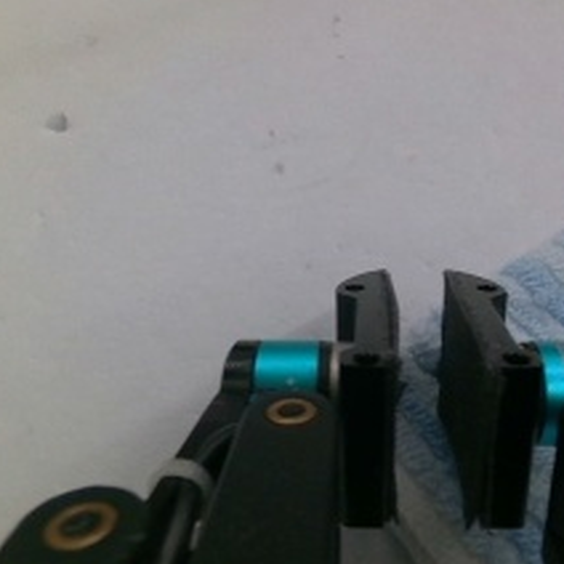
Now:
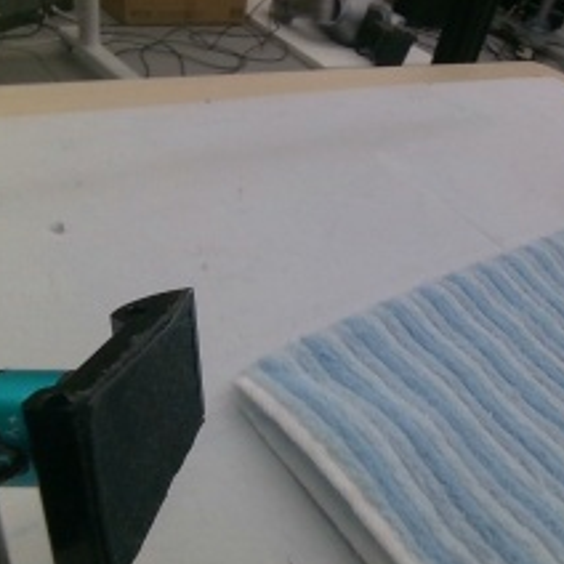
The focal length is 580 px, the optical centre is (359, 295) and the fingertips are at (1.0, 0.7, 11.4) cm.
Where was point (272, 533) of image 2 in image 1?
out of view
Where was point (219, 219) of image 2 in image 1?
[304, 80]
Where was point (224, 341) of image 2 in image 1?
[312, 308]
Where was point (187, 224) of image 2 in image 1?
[253, 95]
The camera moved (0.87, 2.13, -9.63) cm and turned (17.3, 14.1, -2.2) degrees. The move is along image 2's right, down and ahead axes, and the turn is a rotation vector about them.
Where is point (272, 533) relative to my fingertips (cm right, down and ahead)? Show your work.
Same point in image 1: out of view, so can't triangulate
Estimated depth ≈ 15.7 cm
Right of the camera = (x − centre x) × depth / focal length = (272 − 359) × 15.7 / 580 = -2.4 cm
Down from the camera = (y − centre y) × depth / focal length = (533 − 295) × 15.7 / 580 = 6.4 cm
From the fingertips = (right, down, depth) − fingertips = (-2.4, 6.4, 15.7) − (1.0, 0.7, 11.4) = (-3.4, 5.7, 4.3) cm
Between the fingers? no
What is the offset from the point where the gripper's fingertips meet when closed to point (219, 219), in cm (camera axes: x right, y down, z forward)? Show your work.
Same point in image 1: (304, 80)
Lens distortion: small
Without the rotation = (304, 80) rotated by (-17.3, -14.1, 2.2) degrees = (166, 254)
Disparity in x = 166 − 219 = -53 px
Pixels from centre = 166 − 359 = -193 px
Depth = (focal length × move right − pixels from centre × move ahead) / disparity = (580 × 0.87 − (-193) × (-9.63)) / (-53) = (504.6 − 1858.59) / (-53) = -1353.99 / (-53) = 25.5 cm
Right of the camera = (x − centre x) × depth / focal length = (219 − 359) × 25.5 / 580 = -6.2 cm
Down from the camera = (y − centre y) × depth / focal length = (219 − 295) × 25.5 / 580 = -3.3 cm
From the fingertips = (right, down, depth) − fingertips = (-6.2, -3.3, 25.5) − (1.0, 0.7, 11.4) = (-7.2, -4.0, 14.1) cm
Between the fingers? no
